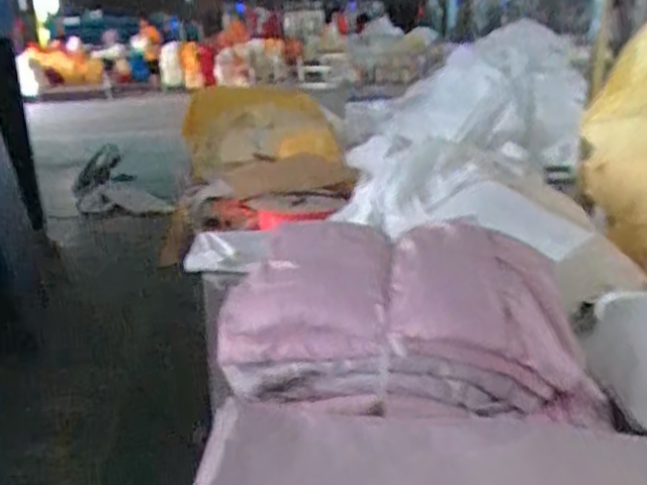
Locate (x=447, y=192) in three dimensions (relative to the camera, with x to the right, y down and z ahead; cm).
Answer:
(29.0, -11.7, 153.0)

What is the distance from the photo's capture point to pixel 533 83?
264.5cm

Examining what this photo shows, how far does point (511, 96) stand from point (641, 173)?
1.070 metres

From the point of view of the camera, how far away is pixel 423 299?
0.903 meters

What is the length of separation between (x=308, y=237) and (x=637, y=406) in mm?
561

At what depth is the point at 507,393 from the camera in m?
0.852

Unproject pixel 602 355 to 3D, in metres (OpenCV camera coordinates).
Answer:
(0.451, 0.183, 1.060)

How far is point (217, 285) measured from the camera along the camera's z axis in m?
1.674

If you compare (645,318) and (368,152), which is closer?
(645,318)

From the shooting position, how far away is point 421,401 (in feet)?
2.834

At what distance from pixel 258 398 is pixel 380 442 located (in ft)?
0.710

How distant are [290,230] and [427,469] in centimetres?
46.9

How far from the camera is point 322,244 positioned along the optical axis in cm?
108.7

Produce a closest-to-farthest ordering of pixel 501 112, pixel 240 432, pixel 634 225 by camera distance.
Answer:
1. pixel 240 432
2. pixel 634 225
3. pixel 501 112

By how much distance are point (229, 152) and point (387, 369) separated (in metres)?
1.831

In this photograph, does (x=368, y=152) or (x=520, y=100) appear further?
(x=368, y=152)

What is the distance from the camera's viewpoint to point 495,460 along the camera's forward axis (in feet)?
2.377

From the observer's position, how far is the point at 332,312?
84.7cm

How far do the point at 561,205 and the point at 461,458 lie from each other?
1.011 metres

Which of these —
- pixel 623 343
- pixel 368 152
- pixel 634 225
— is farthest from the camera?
pixel 368 152

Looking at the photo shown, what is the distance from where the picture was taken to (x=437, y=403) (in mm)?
860

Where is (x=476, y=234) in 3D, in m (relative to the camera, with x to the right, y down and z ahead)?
(0.227, -0.011, 0.971)

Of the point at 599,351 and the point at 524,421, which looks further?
the point at 599,351
